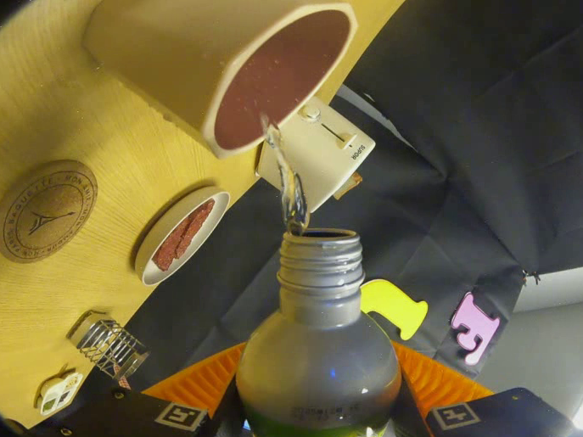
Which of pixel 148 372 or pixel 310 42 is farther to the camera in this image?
pixel 148 372

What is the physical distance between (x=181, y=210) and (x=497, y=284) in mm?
1350

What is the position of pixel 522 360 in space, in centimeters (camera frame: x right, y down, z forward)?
(202.0, 141.6, 148.7)

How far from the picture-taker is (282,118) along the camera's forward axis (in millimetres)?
121

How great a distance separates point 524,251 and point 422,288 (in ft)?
2.363

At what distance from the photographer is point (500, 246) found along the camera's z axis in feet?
3.517

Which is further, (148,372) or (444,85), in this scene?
(444,85)

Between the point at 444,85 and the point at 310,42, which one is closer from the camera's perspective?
the point at 310,42

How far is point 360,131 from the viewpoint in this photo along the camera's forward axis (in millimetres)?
459

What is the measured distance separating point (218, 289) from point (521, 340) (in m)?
2.776

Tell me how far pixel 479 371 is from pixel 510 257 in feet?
2.227

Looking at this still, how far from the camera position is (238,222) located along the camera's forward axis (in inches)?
27.97

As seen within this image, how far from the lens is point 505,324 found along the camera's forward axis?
986mm

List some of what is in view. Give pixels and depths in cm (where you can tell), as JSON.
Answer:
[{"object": "cup", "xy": [223, 54], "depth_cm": 5.2}, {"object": "bottle", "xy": [318, 377], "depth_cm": 7.7}, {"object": "wooden table", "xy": [2, 114]}, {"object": "coaster", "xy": [44, 210]}, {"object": "small dish", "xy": [182, 234], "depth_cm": 36.1}]

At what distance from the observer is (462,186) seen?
38.60 inches

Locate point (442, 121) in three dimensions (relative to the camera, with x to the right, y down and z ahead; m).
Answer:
(0.513, -0.397, 0.811)

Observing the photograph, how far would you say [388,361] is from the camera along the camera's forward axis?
86mm

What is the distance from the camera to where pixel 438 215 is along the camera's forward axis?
3.163 feet
